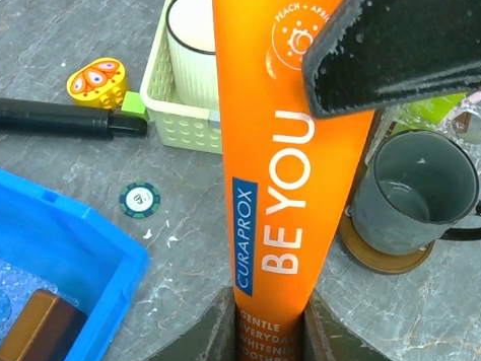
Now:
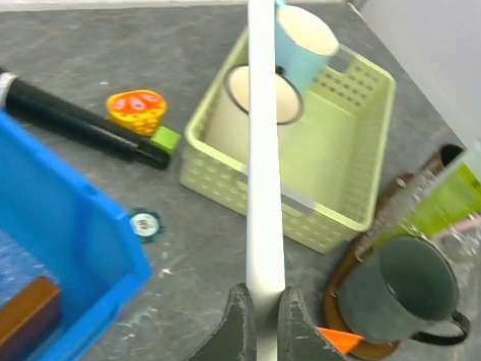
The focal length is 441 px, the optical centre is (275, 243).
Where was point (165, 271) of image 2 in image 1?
[172, 239]
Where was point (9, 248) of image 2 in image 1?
[6, 271]
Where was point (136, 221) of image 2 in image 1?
[132, 198]
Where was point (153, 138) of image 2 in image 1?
[123, 107]
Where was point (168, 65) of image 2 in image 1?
[122, 18]
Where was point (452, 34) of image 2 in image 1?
out of view
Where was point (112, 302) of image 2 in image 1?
[115, 291]
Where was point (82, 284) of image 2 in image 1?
[97, 275]
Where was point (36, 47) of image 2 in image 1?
out of view
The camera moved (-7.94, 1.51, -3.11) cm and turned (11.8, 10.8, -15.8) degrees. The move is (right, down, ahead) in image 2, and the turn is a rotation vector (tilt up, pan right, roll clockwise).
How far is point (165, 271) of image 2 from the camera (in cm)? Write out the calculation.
Same point in image 1: (172, 239)
Lens distortion: small
Without the rotation = (172, 239) rotated by (-11.8, -10.8, 15.8) degrees = (70, 290)
Shift in x = 70 - 165 = -95 px
Pixels from centre = 70 - 275 = -205 px
Depth = (focal length · move right - pixels from centre · move ahead) / shift = (441 · (-7.94) - (-205) · (-3.11)) / (-95) = (-3501.54 - 637.55) / (-95) = -4139.09 / (-95) = 43.6 cm
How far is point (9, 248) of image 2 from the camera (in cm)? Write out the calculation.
Same point in image 1: (6, 271)
Lens distortion: small
Without the rotation = (6, 271) rotated by (-11.8, -10.8, 15.8) degrees = (-141, 274)
Shift in x = -141 - 9 = -150 px
Pixels from centre = -141 - 275 = -416 px
Depth = (focal length · move right - pixels from centre · move ahead) / shift = (441 · (-7.94) - (-416) · (-3.11)) / (-150) = (-3501.54 - 1293.76) / (-150) = -4795.3 / (-150) = 32.0 cm
